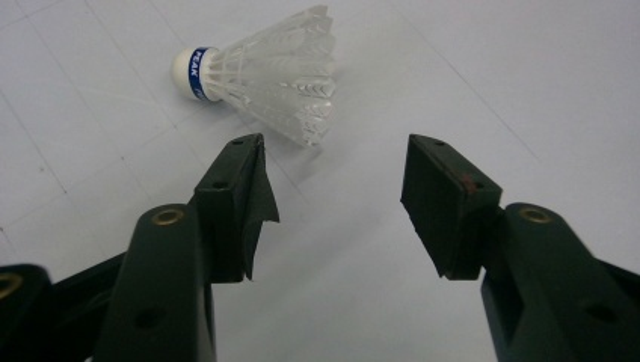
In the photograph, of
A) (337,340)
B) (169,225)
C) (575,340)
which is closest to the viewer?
(575,340)

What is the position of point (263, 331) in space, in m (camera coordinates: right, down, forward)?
(-0.032, 0.084, 0.183)

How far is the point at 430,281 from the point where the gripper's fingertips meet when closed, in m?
0.17

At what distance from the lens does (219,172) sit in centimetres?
8.7

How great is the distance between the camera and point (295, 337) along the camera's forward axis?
188 mm

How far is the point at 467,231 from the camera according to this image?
0.08 meters

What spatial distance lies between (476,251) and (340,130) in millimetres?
186

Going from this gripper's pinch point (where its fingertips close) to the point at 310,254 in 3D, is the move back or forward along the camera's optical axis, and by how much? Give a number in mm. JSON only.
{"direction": "forward", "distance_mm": 107}

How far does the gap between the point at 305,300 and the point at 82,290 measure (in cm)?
14.7

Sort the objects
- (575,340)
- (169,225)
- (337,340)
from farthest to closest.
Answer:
(337,340)
(169,225)
(575,340)

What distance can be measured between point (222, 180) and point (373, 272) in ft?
0.55

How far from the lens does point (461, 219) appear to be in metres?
0.08

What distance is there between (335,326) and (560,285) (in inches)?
6.38

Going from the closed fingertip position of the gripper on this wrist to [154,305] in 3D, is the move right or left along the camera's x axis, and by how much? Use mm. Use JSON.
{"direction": "left", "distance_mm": 32}

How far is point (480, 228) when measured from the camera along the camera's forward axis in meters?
0.08

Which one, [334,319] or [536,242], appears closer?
[536,242]

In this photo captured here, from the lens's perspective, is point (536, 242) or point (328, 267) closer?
point (536, 242)

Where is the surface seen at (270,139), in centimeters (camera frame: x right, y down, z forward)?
(-3.6, -3.1, 24.1)

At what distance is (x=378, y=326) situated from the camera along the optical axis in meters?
0.21

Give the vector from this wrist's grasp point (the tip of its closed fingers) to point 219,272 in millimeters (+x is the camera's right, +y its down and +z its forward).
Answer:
(-31, 29, -22)

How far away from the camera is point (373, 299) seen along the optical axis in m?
0.22

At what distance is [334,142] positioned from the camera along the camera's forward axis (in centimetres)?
25.7

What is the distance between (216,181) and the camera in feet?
0.27

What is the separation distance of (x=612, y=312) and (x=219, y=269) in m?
0.08

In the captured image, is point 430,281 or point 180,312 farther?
point 430,281

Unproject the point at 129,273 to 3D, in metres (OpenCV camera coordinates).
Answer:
(-0.035, 0.017, 0.060)

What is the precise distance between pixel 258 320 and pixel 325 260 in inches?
2.22
